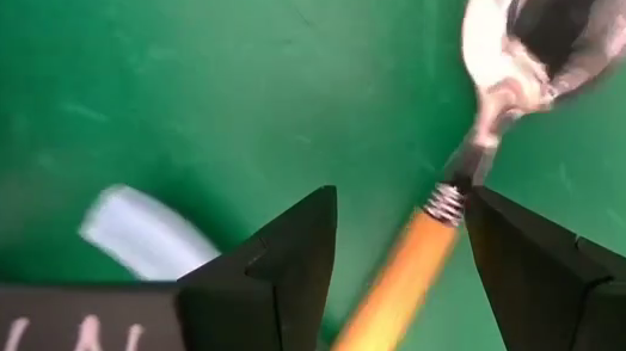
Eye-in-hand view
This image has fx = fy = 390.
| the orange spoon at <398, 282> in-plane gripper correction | 2 millimetres to the left / 23 millimetres down. |
